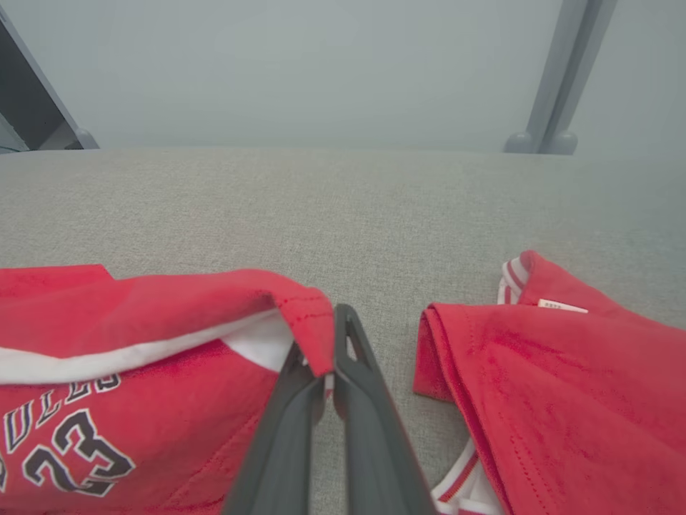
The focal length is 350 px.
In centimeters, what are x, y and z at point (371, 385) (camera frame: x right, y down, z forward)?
(0.6, 2.7, 7.4)

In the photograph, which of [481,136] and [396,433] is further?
[481,136]

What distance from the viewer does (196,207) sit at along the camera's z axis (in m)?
0.325

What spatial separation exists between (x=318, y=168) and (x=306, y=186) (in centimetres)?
3.5

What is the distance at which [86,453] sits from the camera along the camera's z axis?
4.19 inches

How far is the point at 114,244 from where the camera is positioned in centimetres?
29.6

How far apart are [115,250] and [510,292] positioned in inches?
12.12

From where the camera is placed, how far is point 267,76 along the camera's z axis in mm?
648

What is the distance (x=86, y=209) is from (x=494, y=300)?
1.243ft

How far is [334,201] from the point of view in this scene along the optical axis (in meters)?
0.317

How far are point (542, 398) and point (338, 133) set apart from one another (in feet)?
2.066

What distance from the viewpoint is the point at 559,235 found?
0.895 ft

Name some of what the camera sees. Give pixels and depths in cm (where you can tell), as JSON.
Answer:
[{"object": "red garment", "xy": [584, 400], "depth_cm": 14.5}, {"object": "red hem", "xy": [306, 307]}]

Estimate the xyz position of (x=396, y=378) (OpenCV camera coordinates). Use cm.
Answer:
(3.0, 6.9, 19.8)

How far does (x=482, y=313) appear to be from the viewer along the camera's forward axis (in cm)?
17.3

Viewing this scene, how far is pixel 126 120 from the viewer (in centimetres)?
78.0

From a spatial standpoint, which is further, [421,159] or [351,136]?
[351,136]

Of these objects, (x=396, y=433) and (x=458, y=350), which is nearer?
(x=396, y=433)
